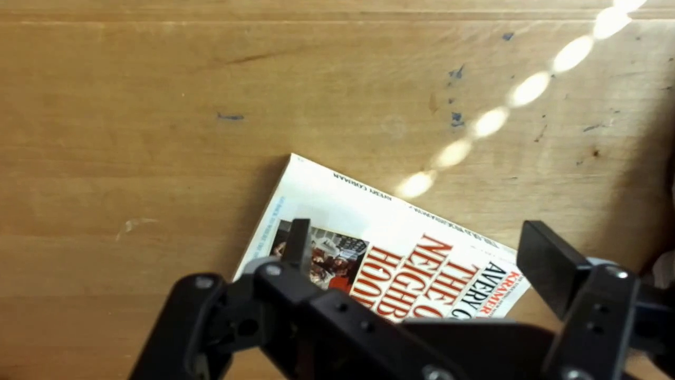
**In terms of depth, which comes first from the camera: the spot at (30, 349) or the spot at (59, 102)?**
spot at (59, 102)

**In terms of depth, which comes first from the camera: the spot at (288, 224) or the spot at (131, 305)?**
spot at (288, 224)

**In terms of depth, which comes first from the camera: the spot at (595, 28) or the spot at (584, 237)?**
spot at (595, 28)

